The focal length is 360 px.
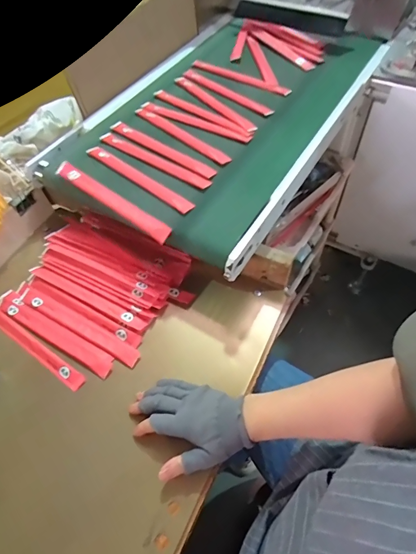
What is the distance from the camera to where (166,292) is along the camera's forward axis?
58.3cm

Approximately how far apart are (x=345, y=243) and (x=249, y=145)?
593 millimetres

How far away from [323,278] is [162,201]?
2.647ft

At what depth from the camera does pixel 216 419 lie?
438mm

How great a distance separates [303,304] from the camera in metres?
1.147

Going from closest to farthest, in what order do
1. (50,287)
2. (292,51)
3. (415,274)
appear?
1. (50,287)
2. (292,51)
3. (415,274)

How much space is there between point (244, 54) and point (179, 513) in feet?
2.844

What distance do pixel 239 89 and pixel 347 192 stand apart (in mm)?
435

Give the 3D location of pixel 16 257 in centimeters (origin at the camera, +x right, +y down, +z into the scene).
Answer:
(-35.3, -3.6, 66.0)

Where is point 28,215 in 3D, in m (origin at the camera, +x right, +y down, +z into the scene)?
(-0.334, -0.114, 0.665)

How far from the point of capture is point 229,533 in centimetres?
73.1

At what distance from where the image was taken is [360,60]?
75.9 cm

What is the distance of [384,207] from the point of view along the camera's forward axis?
3.118 ft

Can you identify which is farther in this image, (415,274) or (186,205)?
(415,274)

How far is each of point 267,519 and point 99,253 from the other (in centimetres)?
46.2

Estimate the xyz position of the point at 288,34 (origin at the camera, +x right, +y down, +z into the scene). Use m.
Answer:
(0.184, -0.556, 0.824)

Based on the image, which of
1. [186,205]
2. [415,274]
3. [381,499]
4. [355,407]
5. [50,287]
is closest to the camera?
[381,499]

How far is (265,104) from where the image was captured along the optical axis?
2.242ft

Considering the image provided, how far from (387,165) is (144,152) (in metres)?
0.594

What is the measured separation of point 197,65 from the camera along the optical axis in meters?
0.777

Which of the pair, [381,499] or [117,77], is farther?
[117,77]

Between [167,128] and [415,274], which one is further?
[415,274]

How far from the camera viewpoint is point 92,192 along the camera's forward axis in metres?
0.574
